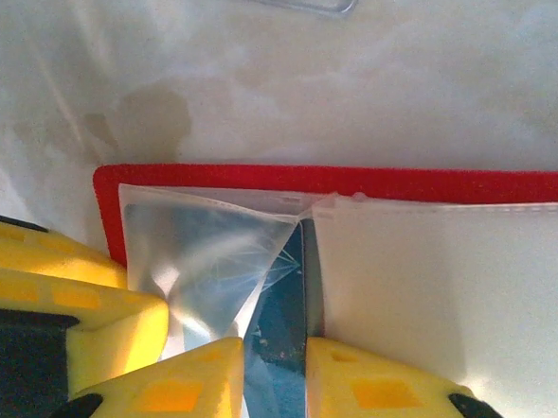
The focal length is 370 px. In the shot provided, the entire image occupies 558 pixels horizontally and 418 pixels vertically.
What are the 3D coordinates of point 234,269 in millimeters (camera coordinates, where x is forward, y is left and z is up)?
(93, 11, -15)

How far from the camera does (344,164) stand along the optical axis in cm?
8.1

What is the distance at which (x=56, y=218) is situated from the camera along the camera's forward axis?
0.420 ft

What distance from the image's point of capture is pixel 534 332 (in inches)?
2.58

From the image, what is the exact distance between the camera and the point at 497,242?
0.065 meters

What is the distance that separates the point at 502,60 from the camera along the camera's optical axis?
6.5cm

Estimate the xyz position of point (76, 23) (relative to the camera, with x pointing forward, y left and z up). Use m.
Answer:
(0.104, 0.057, 0.052)

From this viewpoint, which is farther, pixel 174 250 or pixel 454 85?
pixel 174 250

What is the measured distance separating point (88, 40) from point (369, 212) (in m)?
0.090

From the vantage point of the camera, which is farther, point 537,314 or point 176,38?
point 176,38

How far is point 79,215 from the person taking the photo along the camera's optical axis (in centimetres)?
12.2

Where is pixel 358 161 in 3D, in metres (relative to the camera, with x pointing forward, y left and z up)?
(0.079, -0.017, 0.010)

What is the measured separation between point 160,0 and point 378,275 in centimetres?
8.3

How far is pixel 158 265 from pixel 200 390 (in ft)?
0.158

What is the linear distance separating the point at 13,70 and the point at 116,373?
0.104m

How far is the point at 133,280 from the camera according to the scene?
0.372 ft

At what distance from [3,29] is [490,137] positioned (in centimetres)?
14.3

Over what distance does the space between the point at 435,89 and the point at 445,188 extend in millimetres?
19

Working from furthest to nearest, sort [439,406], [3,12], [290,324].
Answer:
1. [3,12]
2. [290,324]
3. [439,406]

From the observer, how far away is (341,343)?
84 mm

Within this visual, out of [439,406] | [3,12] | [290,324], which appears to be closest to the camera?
[439,406]

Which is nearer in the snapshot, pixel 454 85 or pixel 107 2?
pixel 454 85

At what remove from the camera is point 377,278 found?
78 mm
